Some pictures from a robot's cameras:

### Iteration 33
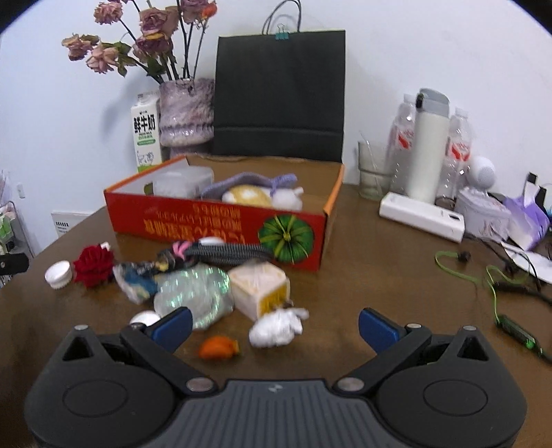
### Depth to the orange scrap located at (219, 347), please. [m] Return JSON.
{"result_m": 0.176}


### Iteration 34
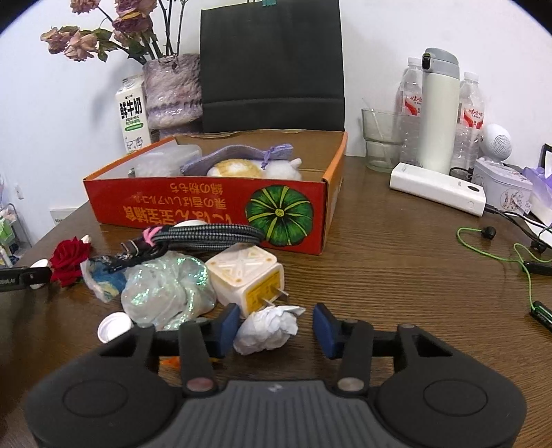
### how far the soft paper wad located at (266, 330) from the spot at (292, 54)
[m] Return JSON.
{"result_m": 0.412}

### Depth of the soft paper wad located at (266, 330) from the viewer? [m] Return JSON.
{"result_m": 0.139}

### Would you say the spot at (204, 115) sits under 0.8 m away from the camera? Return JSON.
{"result": true}

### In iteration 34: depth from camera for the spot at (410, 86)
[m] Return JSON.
{"result_m": 0.360}

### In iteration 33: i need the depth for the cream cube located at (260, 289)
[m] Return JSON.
{"result_m": 0.205}


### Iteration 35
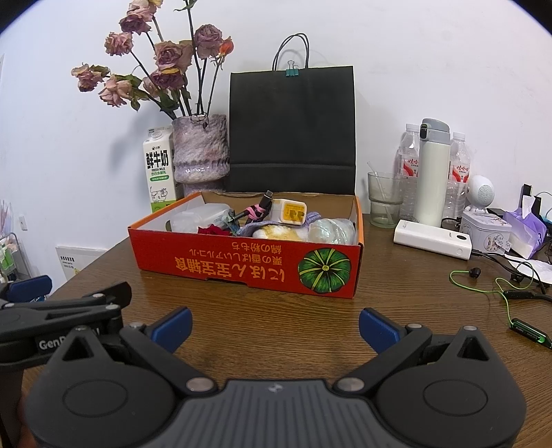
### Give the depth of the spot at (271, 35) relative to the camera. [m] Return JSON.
{"result_m": 0.459}

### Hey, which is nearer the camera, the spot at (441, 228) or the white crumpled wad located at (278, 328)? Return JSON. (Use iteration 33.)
{"result": "white crumpled wad located at (278, 328)"}

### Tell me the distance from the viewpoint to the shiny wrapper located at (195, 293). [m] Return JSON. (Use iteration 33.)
{"result_m": 0.188}

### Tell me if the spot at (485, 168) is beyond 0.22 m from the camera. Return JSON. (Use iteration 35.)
{"result": true}

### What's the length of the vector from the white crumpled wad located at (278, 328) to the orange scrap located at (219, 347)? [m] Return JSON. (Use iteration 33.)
{"result_m": 0.046}

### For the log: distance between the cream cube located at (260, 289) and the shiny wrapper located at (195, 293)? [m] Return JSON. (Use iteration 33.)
{"result_m": 0.052}

